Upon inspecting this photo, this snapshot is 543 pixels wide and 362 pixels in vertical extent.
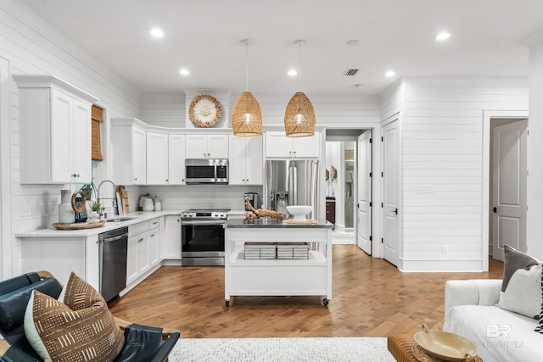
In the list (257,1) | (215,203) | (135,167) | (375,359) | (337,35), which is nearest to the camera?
(375,359)

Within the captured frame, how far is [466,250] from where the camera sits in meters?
5.08

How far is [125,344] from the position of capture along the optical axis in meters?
1.87

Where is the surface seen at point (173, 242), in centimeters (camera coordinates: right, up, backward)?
(-167, -104, -549)

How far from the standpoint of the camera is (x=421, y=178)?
5.12 meters

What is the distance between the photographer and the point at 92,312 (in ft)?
5.48

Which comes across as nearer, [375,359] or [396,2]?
[375,359]

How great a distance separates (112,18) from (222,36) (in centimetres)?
114

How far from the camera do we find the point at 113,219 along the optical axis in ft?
14.4

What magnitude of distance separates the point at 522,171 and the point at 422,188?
1.87m

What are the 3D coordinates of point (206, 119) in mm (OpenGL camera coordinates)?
(-1167, 1114, -5805)

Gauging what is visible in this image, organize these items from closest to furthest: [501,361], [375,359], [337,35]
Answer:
[501,361], [375,359], [337,35]

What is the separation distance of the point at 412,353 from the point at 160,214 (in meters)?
4.33

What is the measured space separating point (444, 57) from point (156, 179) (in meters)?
4.80

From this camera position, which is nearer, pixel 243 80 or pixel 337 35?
pixel 337 35

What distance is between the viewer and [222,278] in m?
4.71

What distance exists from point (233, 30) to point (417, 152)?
3.35m

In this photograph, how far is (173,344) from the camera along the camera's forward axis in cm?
177

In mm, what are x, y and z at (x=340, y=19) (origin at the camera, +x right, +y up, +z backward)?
(715, 1667, -3338)

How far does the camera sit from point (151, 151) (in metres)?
5.57

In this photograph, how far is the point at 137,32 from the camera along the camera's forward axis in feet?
11.8

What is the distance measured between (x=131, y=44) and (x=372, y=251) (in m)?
5.24

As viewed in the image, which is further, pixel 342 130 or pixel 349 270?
pixel 342 130
